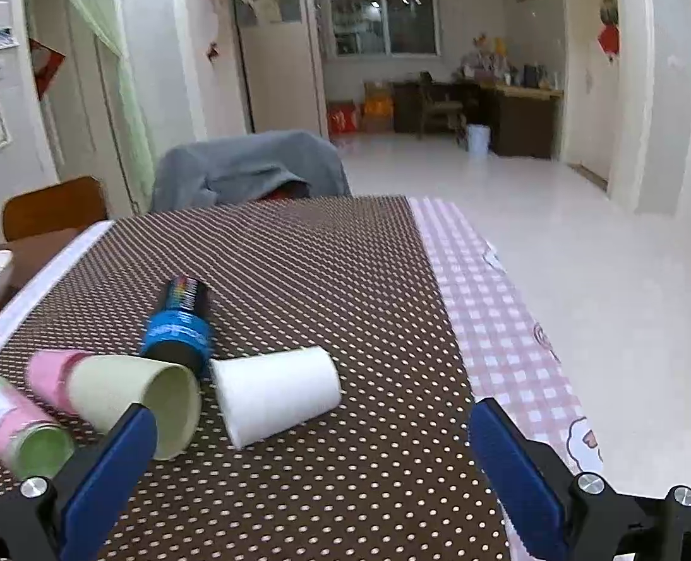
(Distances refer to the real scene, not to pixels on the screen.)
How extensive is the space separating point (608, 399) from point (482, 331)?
1.144m

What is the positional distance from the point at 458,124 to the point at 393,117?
0.794 meters

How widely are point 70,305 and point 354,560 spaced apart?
19.72 inches

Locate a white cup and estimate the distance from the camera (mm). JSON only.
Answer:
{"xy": [276, 395], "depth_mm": 267}

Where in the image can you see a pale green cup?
(134,398)

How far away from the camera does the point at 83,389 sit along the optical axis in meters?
0.255

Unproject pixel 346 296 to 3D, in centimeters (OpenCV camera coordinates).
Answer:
(0.1, 1.8, 45.1)

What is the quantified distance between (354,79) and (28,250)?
4669 mm

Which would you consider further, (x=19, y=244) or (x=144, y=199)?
(x=144, y=199)

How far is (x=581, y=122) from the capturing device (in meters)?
3.161

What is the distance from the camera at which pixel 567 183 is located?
2932 millimetres

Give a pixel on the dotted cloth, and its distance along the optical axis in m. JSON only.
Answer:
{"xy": [285, 537], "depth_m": 0.218}

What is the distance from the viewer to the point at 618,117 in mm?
2363

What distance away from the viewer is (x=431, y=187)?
2.803m

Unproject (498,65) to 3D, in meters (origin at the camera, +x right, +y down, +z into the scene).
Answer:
(1.995, -2.730, 4.148)

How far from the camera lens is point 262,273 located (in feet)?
1.646

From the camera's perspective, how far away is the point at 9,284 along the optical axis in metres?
0.538

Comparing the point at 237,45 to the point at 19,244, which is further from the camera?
the point at 237,45

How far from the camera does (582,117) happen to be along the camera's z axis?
3135 millimetres
